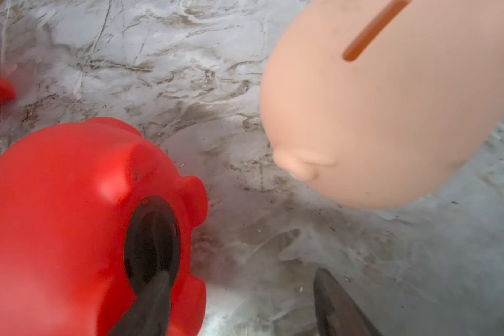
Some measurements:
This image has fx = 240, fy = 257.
How far do the fingertips need to slide left or right to match up with the round black plug located at (151, 240) (cm)? A rough figure will do.

4 to the left

Guess how far the round black plug located at (151, 240) is from the lens. (Unit: cm) A rough figure will do. Leave out the unit.

10

